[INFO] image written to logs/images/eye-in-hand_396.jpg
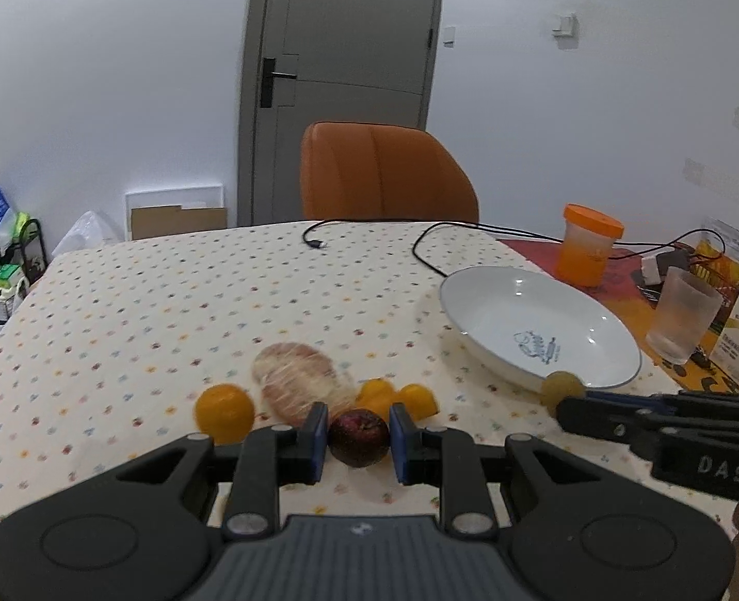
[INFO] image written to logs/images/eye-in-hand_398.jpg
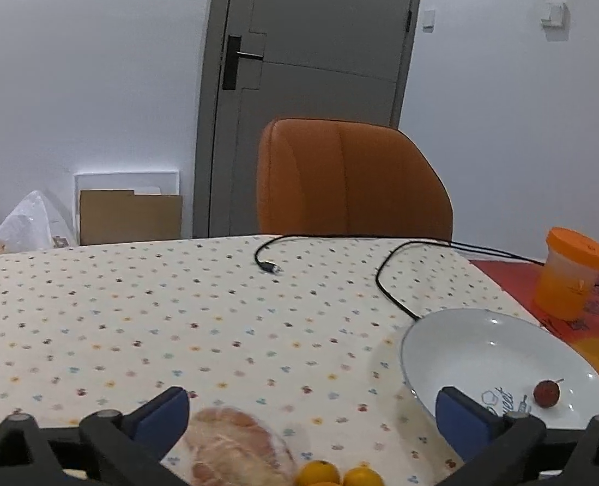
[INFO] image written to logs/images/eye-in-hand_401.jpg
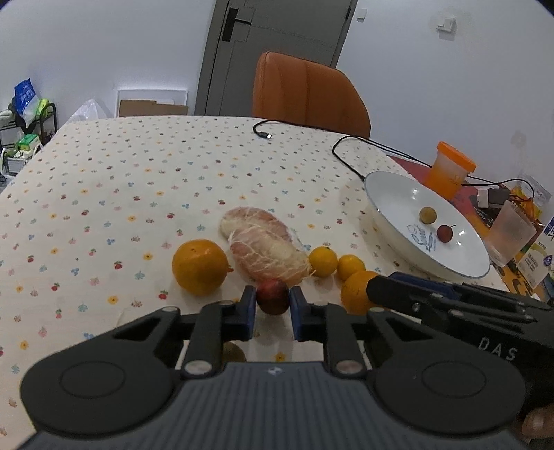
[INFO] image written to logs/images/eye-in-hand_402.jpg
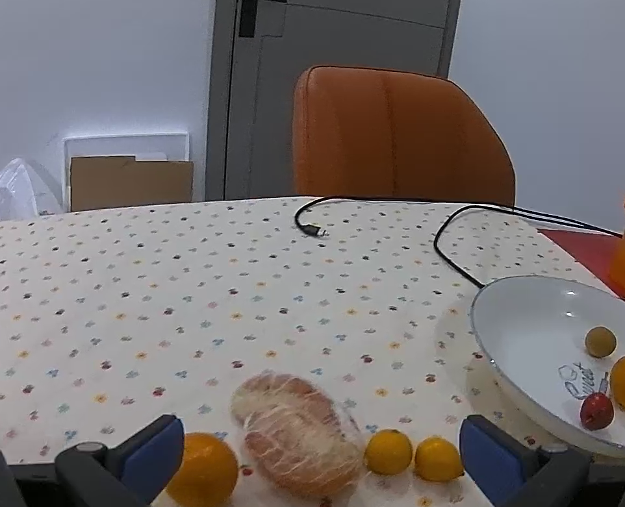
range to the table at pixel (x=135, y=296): 0.4 meters
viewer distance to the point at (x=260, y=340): 0.3 meters
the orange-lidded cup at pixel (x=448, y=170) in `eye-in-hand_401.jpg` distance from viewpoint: 0.4 meters
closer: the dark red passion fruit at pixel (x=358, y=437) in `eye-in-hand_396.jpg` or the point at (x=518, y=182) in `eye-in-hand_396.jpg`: the dark red passion fruit at pixel (x=358, y=437) in `eye-in-hand_396.jpg`
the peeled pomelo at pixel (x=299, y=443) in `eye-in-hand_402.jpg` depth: 0.2 meters
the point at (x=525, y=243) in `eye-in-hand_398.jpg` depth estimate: 1.1 meters
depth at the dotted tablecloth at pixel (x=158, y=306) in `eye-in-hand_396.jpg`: 0.3 meters
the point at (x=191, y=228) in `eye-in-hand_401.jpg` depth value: 0.2 meters
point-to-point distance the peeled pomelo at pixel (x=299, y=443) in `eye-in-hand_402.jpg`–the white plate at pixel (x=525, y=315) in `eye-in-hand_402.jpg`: 0.2 meters
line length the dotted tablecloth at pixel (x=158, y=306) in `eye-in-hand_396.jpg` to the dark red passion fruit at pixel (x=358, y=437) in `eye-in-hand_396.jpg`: 0.3 meters
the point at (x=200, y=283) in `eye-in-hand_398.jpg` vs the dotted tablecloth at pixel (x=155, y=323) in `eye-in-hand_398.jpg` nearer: the dotted tablecloth at pixel (x=155, y=323) in `eye-in-hand_398.jpg`
